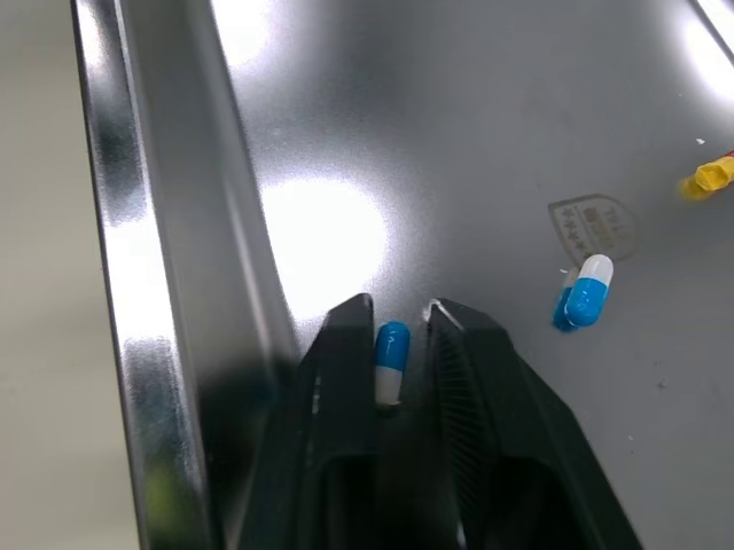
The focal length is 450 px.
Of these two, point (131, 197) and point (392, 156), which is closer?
point (131, 197)

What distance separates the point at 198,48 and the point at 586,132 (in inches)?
4.50

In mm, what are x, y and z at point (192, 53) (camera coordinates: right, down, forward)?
(-47, -63, 122)

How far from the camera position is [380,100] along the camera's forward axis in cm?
12.6

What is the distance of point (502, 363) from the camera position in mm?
72

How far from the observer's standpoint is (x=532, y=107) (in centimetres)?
13.2

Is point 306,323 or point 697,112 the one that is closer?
point 306,323

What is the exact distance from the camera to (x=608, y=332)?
111 millimetres

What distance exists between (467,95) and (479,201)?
0.035m

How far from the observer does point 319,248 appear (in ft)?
0.362

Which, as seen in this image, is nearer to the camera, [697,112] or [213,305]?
[213,305]

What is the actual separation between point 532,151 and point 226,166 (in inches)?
3.31

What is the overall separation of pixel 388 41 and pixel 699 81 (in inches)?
3.98

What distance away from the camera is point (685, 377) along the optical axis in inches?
4.29

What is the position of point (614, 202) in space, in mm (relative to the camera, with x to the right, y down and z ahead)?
(70, -22, 124)

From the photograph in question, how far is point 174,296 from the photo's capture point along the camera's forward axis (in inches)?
3.16

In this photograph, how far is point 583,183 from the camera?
12.5 cm

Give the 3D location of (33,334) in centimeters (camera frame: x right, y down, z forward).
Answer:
(-7.3, 1.2, 9.8)

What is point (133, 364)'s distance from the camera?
0.241 ft

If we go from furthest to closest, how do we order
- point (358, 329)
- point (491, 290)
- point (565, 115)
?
point (565, 115) → point (491, 290) → point (358, 329)

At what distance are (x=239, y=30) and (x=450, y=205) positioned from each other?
0.268 feet

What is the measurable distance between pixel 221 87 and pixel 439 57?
0.065 m

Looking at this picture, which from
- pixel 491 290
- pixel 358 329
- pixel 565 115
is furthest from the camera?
pixel 565 115
